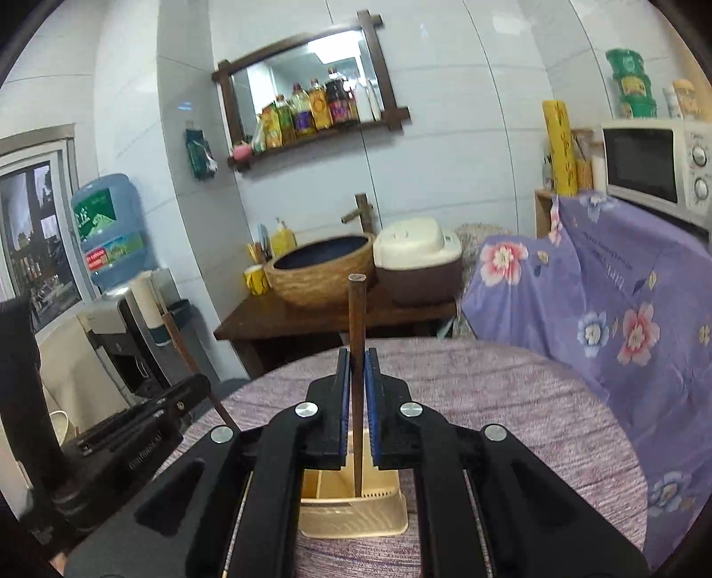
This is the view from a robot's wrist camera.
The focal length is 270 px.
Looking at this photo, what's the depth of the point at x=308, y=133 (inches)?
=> ~35.9 in
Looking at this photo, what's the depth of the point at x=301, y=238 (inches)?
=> ~46.5 in
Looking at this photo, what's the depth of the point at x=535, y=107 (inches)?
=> ~31.1 in
